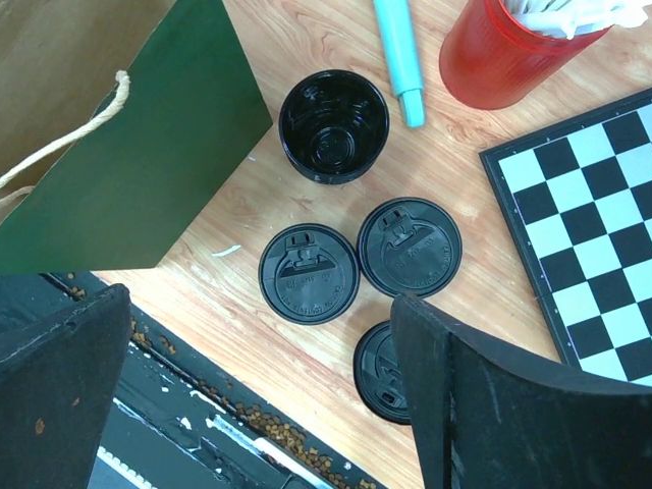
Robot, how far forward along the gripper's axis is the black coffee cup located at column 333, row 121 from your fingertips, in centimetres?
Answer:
Around 28.8 centimetres forward.
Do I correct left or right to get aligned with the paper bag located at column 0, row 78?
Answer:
Left, that's it.
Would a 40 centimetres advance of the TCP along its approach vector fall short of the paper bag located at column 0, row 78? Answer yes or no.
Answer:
no
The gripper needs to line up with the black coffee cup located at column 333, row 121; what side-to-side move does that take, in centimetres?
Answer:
Roughly 6.1 centimetres to the right for the black coffee cup located at column 333, row 121.
